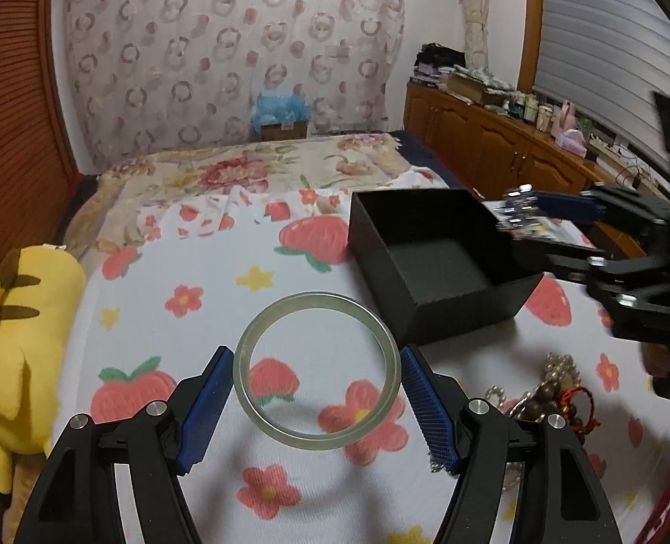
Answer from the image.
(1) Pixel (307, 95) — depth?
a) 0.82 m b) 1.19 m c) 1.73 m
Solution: c
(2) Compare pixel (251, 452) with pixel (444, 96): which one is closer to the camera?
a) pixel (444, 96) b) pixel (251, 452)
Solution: b
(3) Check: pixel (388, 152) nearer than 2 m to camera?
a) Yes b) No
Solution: a
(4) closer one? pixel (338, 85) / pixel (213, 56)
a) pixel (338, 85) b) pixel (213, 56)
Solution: b
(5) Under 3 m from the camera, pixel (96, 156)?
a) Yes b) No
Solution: a
